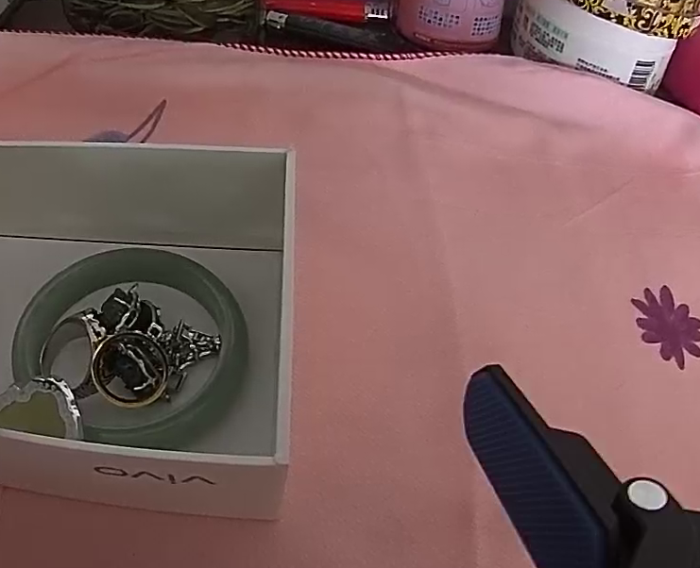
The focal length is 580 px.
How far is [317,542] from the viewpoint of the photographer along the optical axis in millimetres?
143

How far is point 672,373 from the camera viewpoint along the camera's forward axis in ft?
0.611

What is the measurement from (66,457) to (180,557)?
4.6 cm

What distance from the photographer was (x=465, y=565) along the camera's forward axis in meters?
0.143

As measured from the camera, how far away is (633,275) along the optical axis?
21.2 cm

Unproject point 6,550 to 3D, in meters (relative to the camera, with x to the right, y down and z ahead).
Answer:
(-0.087, 0.076, 0.125)

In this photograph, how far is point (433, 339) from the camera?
7.28 inches

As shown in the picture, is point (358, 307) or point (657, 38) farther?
point (657, 38)

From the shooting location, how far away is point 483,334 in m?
0.188

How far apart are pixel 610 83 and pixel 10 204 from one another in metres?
0.272

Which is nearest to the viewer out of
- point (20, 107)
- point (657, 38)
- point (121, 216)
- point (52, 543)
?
point (52, 543)

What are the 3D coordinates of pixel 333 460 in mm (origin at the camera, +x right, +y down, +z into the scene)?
(-3, 49, 158)

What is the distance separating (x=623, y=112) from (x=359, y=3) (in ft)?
0.530

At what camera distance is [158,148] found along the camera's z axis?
160 mm

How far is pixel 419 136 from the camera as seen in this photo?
0.241 metres

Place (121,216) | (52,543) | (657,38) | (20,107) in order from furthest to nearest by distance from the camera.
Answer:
(657,38), (20,107), (121,216), (52,543)

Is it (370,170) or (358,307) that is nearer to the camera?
(358,307)

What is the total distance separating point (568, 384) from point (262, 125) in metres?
0.156

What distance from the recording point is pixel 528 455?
0.302 feet

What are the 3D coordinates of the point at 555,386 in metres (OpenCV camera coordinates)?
(0.068, 0.034, 0.179)

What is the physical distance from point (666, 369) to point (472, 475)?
0.086 meters

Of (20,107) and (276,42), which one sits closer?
(20,107)

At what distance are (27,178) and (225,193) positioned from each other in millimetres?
66
